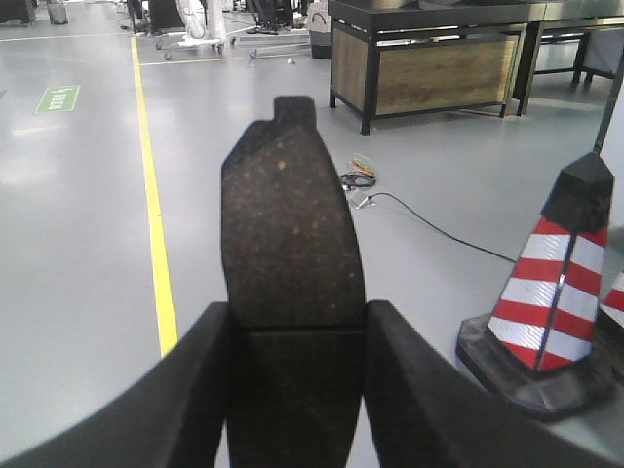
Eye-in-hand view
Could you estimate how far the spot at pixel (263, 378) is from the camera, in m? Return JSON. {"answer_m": 0.12}
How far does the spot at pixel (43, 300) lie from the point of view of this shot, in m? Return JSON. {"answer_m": 1.67}
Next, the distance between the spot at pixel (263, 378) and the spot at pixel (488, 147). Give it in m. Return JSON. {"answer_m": 3.04}
